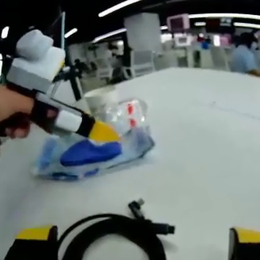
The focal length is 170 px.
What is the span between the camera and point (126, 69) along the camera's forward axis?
3.097 meters

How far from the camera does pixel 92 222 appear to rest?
162 mm

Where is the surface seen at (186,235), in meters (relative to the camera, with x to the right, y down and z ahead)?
(0.052, 0.098, 0.127)

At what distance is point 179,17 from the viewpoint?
2727 millimetres

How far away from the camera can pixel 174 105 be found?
41.7 centimetres

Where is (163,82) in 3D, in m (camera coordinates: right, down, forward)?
(0.136, -0.202, 0.676)

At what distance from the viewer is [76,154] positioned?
0.893 feet

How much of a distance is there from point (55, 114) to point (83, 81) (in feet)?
17.465

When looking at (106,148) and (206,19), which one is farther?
(206,19)

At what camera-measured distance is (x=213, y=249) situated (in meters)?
0.106

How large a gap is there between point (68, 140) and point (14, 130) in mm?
153

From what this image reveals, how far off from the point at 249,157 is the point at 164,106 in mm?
262

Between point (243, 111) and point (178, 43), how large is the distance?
3412 millimetres

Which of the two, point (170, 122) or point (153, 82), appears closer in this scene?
point (170, 122)

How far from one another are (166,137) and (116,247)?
203 mm

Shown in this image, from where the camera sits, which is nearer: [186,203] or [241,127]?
[186,203]

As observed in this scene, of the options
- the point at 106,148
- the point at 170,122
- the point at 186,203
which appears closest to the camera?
the point at 186,203

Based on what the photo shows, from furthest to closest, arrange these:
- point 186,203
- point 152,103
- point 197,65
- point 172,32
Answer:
point 197,65 → point 172,32 → point 152,103 → point 186,203

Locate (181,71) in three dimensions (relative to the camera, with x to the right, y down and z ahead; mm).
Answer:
(283, -340, 881)

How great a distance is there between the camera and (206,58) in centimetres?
435.1

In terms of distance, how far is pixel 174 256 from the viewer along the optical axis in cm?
11.1

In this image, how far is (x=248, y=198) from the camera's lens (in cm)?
14.3

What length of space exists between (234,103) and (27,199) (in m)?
0.505
